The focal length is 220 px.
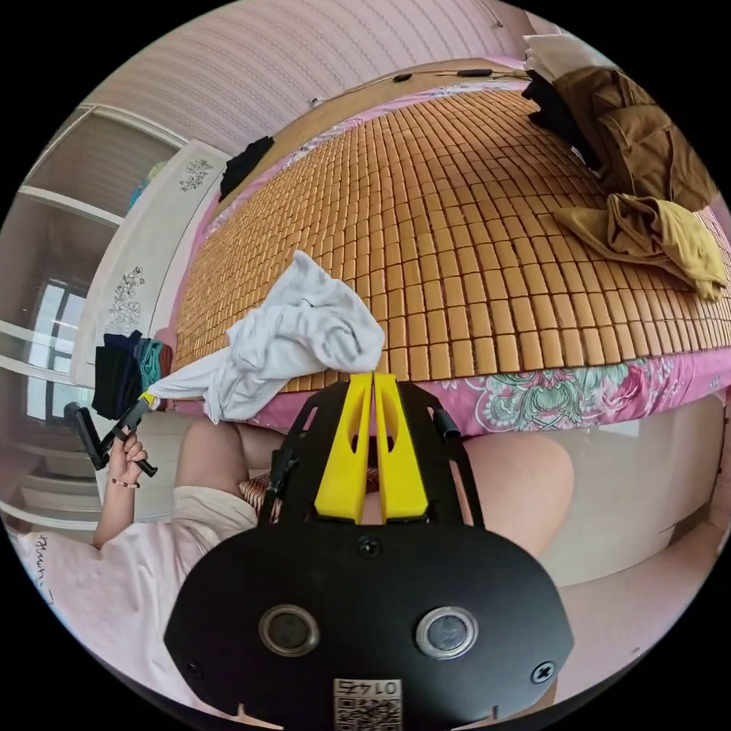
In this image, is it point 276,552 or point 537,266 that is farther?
point 537,266

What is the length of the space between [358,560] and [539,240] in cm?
34.8

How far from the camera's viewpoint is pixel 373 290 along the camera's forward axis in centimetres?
31.2

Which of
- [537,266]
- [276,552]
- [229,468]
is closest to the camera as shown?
[276,552]

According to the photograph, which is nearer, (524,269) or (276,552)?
(276,552)

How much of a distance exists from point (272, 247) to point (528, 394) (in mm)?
619

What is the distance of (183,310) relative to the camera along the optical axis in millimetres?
859

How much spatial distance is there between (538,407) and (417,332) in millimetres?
171

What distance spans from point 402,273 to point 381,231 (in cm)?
10.2

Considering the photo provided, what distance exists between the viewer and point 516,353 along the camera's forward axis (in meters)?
0.21

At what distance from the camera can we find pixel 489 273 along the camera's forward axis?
9.16 inches

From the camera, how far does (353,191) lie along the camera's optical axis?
40.0 cm

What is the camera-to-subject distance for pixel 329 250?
381 mm

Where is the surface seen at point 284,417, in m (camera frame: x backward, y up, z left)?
(-0.373, -0.093, 0.147)

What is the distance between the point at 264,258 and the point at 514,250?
1.822ft

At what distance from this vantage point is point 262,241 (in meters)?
0.54

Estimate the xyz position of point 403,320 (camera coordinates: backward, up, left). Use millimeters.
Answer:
(-279, 59, -49)

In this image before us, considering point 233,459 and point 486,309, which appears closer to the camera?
point 486,309

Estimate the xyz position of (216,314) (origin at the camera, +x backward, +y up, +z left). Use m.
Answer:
(-0.592, 0.165, 0.469)

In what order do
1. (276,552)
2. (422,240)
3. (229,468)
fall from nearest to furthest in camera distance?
(276,552) < (422,240) < (229,468)

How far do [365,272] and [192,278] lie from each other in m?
1.10

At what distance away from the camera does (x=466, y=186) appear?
26.6cm

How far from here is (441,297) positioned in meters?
0.26
